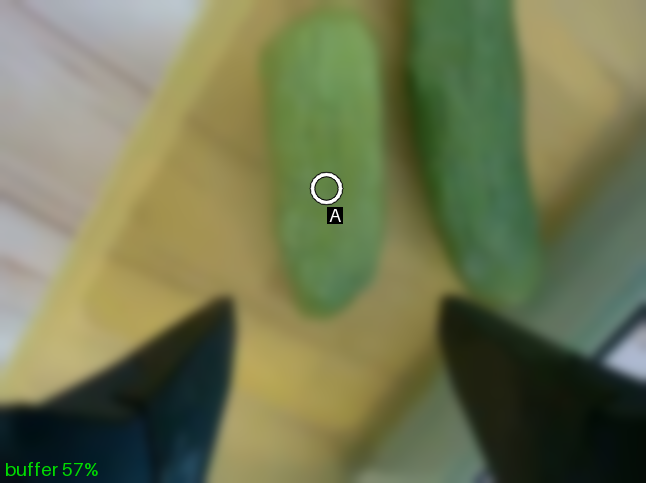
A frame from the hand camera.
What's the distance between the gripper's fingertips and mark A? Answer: 2.6 in
